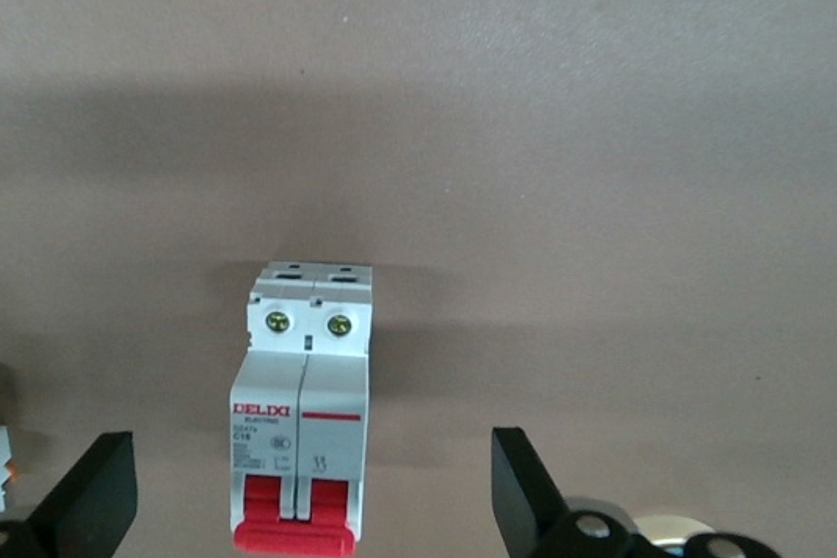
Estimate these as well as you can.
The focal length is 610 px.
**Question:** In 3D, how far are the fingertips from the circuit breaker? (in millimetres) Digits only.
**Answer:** 6

